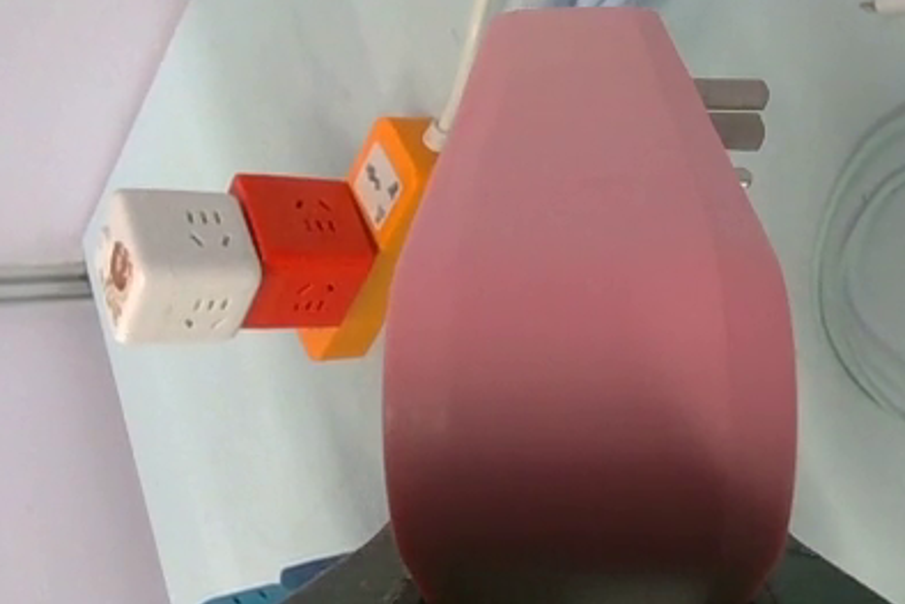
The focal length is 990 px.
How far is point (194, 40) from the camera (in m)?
0.73
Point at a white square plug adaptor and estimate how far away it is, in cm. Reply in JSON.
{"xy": [173, 258], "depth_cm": 44.4}
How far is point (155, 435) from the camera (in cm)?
88.6
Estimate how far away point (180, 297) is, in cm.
45.7
